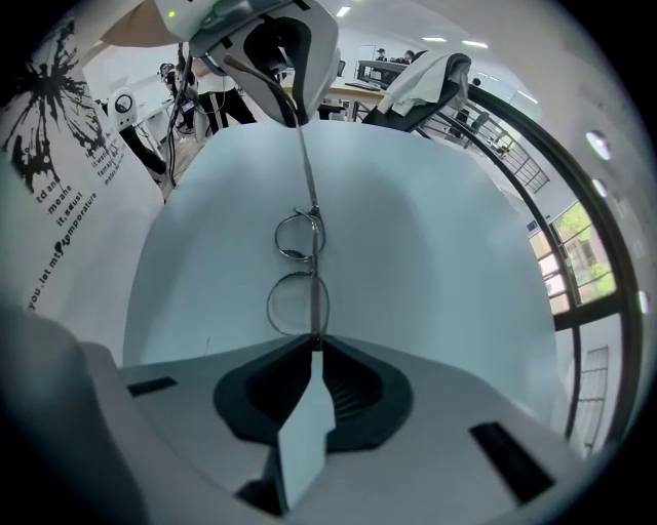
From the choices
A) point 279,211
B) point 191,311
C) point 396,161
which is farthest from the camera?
point 396,161

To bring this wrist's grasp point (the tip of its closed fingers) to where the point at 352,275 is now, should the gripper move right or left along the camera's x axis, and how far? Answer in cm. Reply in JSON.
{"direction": "right", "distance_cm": 4.1}

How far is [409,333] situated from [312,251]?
0.136 meters

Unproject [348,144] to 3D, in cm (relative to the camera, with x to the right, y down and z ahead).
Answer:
(5.8, -24.7, 28.0)

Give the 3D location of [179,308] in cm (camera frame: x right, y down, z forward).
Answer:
(-16.0, 5.3, 13.5)

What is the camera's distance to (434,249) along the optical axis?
18.3 centimetres

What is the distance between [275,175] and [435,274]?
0.886 ft

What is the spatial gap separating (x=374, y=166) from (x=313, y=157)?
0.111 m

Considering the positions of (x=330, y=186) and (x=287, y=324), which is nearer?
(x=287, y=324)

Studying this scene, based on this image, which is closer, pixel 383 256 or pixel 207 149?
pixel 383 256

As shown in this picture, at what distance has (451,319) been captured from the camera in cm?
14.6

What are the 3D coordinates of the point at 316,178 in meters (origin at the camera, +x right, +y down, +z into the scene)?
(-0.006, -0.128, 0.225)

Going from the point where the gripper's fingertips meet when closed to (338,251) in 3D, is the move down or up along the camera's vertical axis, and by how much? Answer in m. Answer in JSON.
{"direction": "up", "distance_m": 0.064}

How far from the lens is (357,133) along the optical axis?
30.7 cm

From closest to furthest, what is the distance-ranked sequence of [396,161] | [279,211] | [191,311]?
[191,311] → [279,211] → [396,161]

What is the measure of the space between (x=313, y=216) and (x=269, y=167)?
0.135 metres

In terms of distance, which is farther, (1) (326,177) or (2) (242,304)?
(1) (326,177)

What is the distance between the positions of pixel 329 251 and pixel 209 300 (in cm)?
14.1

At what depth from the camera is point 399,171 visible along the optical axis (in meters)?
0.250

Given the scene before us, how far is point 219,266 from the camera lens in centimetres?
16.0

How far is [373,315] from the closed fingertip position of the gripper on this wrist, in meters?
0.072

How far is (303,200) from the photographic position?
8.03 inches

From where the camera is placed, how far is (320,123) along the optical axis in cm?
32.3

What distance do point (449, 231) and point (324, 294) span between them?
215 mm

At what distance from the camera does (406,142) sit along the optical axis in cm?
31.5

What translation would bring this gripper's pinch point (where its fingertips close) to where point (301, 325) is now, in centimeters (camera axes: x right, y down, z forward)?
(-1.2, 0.8, 3.5)

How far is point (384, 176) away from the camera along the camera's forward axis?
238 millimetres
